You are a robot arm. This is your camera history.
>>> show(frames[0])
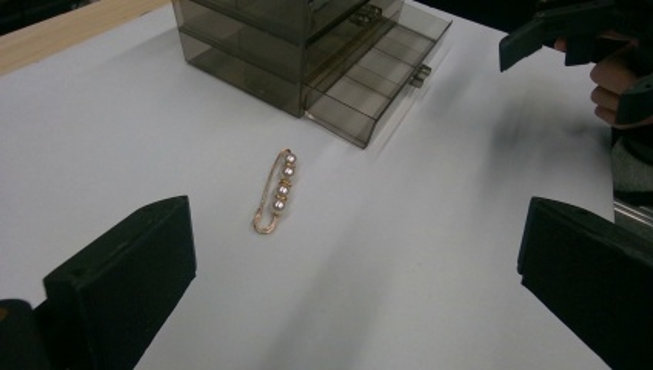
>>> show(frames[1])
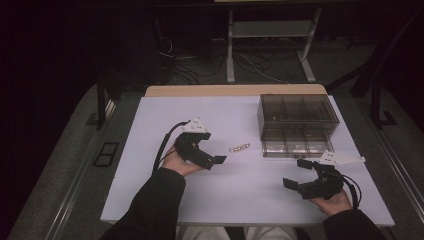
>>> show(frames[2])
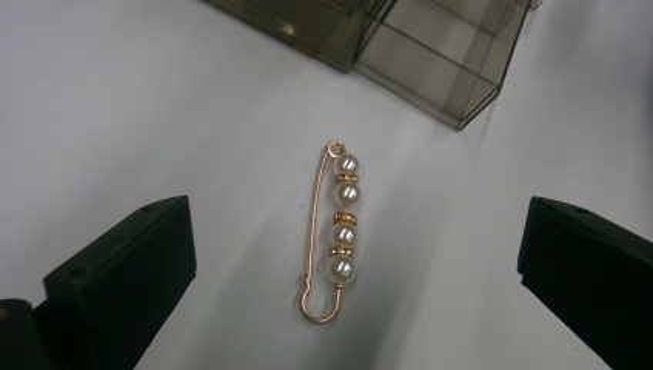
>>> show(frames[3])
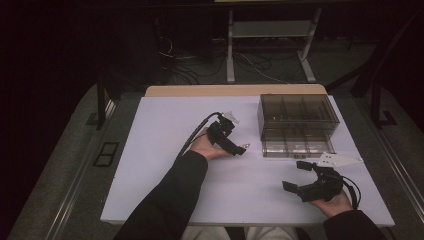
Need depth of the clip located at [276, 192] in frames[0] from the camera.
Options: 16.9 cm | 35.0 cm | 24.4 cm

24.4 cm

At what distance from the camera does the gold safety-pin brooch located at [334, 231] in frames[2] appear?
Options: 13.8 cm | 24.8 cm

13.8 cm

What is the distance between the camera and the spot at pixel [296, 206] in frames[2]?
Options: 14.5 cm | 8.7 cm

14.5 cm

